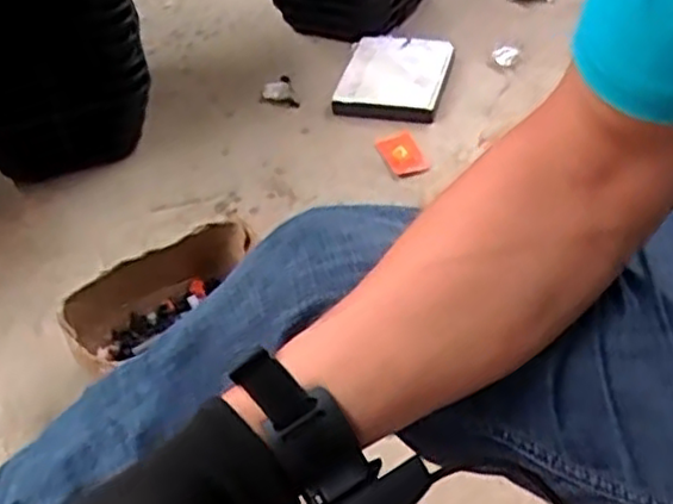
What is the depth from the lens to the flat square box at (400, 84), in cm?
121.5
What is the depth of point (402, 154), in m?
1.083
